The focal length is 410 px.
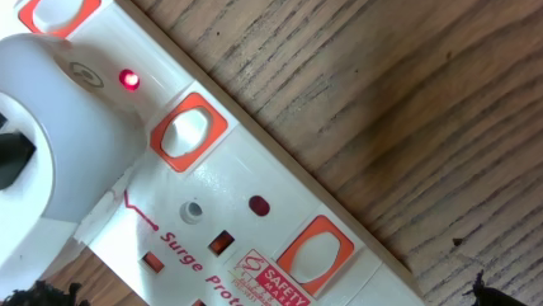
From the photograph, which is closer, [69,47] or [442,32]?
[69,47]

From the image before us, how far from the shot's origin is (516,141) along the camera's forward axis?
0.132 metres

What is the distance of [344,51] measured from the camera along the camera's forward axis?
5.33 inches

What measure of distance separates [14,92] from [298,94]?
83 millimetres

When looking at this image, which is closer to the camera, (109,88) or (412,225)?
(109,88)

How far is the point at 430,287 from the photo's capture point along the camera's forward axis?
145 mm

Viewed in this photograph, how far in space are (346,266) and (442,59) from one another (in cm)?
7.2

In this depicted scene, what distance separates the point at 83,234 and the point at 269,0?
3.64 inches

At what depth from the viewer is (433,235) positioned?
5.57 inches

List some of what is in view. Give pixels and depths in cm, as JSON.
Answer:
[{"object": "red lamp", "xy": [131, 81], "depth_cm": 12.3}, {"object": "white adapter", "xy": [86, 121], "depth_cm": 9.5}]

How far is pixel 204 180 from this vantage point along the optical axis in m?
0.125

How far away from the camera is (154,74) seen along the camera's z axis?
0.408ft

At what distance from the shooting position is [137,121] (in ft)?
0.349

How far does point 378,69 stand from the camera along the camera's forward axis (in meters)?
0.135

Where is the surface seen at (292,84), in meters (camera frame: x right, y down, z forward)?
(0.007, -0.023, 0.140)

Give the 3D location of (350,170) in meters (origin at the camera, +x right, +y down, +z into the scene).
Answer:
(0.027, 0.006, 0.142)

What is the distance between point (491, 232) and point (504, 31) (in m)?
0.066
